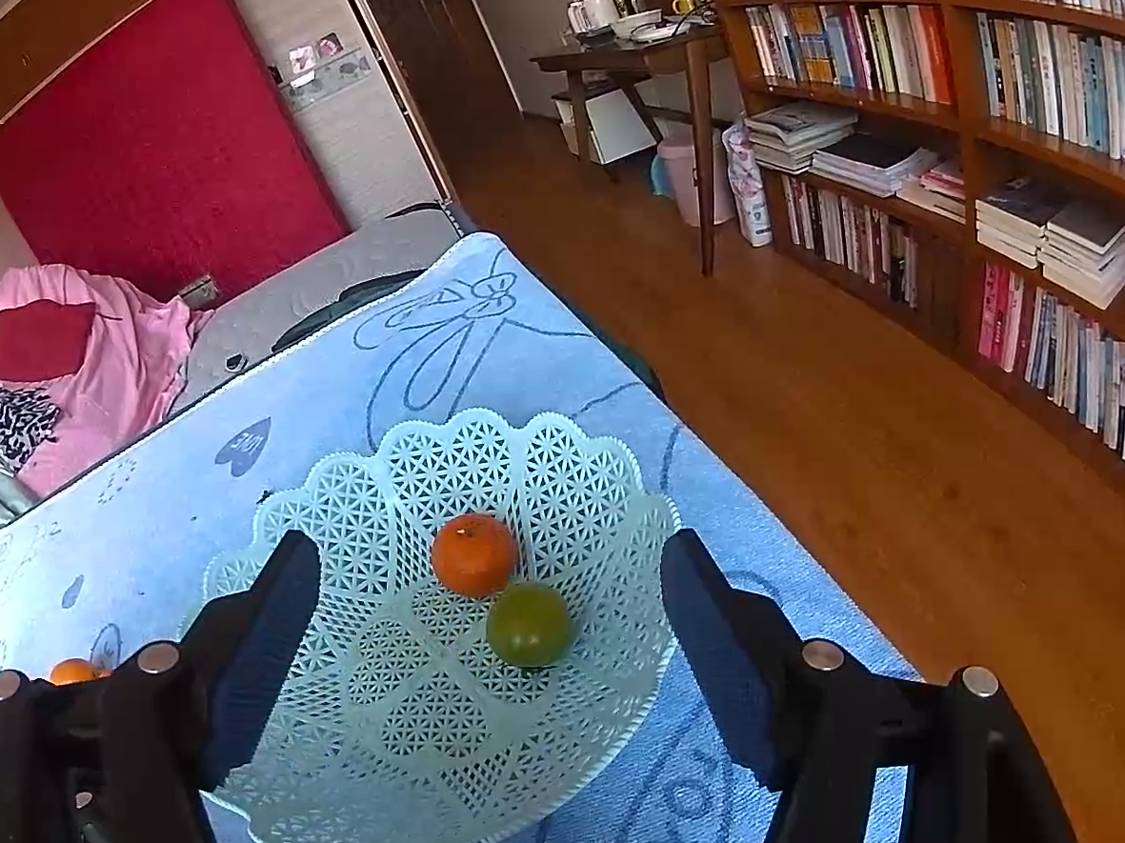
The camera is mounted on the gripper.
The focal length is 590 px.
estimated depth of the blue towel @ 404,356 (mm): 468
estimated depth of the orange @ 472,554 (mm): 248
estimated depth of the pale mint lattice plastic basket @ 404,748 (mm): 208
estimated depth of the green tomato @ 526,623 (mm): 213
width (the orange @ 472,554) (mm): 38
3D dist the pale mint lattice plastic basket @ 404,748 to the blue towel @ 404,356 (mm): 315
